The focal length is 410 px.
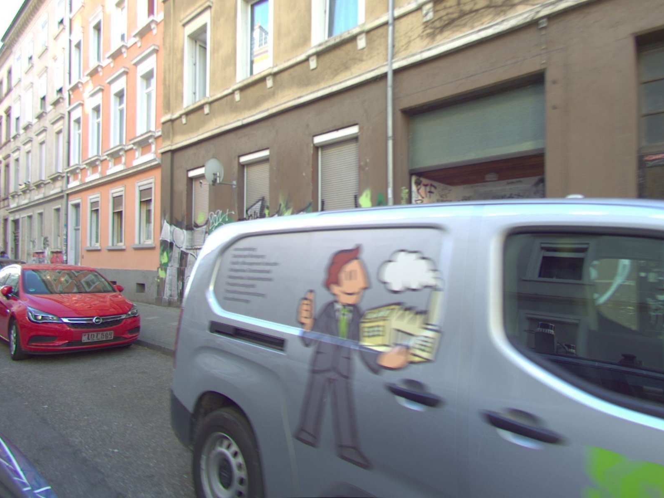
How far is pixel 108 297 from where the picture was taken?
7248 millimetres

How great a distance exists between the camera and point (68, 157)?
18073 millimetres

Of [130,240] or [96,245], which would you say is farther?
[96,245]

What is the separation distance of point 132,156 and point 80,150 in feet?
17.1

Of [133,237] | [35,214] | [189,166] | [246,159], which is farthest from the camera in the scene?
[35,214]

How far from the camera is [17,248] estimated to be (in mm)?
24934

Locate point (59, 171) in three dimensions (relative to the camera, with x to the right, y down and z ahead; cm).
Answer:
(-1270, -353, 1950)

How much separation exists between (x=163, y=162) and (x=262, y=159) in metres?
4.29

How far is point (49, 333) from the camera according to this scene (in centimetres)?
626

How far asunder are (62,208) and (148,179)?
8.52 m

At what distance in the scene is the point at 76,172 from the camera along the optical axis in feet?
55.9

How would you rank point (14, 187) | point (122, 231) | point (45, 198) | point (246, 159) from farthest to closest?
1. point (14, 187)
2. point (45, 198)
3. point (122, 231)
4. point (246, 159)

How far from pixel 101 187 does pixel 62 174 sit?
4746 millimetres

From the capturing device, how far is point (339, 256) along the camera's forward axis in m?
1.86

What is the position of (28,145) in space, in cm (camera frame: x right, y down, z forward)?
(-1663, -549, 2287)

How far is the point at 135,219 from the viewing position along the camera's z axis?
13.4 m

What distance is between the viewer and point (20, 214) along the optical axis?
23.7 meters

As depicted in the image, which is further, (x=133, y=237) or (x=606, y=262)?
(x=133, y=237)

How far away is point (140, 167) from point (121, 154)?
5.64 feet

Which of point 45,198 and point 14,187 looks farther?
point 14,187

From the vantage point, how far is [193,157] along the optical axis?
11089mm

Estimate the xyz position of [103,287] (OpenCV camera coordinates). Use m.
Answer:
(-4.28, 0.70, 7.82)

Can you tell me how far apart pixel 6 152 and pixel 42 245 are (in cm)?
981
